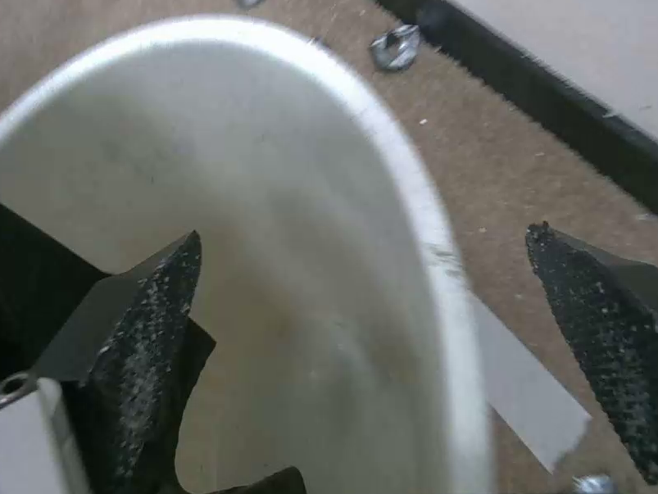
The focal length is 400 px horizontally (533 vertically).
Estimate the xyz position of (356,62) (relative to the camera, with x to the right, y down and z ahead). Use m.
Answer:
(0.037, -0.183, 0.517)

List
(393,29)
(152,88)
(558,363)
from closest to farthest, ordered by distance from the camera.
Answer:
(152,88), (558,363), (393,29)

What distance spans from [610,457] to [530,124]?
0.258 m

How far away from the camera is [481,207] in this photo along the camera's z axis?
0.426 m

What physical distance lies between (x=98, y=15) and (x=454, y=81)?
640mm

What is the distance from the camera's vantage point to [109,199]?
0.743 feet

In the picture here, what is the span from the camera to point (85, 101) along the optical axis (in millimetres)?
202

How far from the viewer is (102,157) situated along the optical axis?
0.712 ft

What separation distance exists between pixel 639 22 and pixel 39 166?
420 mm

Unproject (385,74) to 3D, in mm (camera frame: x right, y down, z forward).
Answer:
(73, -167, 503)

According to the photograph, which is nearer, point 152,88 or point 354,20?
point 152,88

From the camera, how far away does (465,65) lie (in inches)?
18.52

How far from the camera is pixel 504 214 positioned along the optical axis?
16.49 inches

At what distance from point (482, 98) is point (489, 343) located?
0.708ft

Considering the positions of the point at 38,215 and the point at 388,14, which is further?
the point at 388,14

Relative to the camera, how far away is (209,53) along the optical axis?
18.7 cm

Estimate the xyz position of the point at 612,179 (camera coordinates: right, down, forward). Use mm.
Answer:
(292, -52, 400)

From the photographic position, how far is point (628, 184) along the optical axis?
389 mm

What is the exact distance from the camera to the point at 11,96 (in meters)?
0.727

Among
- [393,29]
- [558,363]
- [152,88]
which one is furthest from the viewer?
[393,29]

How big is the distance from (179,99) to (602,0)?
33.3 cm

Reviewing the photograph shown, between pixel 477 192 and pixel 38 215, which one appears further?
pixel 477 192

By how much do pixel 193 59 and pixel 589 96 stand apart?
0.373 metres
